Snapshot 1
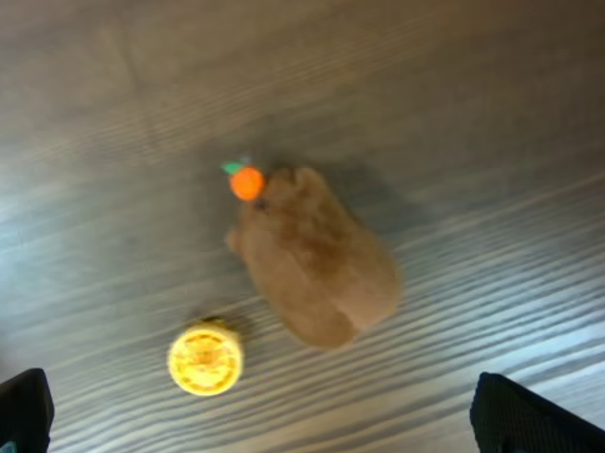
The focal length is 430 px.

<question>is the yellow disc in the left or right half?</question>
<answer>Left.</answer>
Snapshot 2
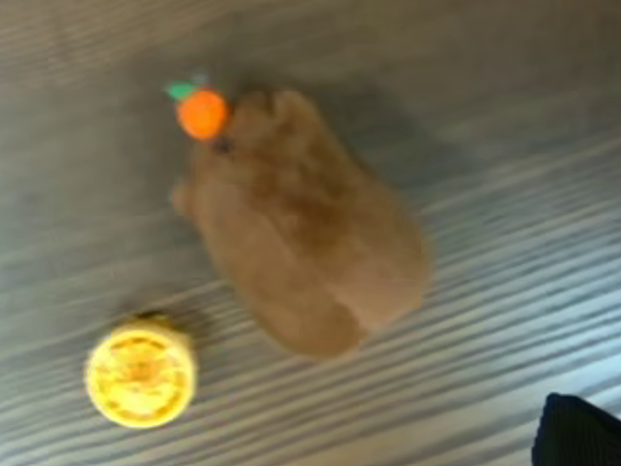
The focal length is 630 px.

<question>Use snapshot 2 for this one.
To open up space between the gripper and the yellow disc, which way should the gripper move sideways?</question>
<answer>Right.</answer>
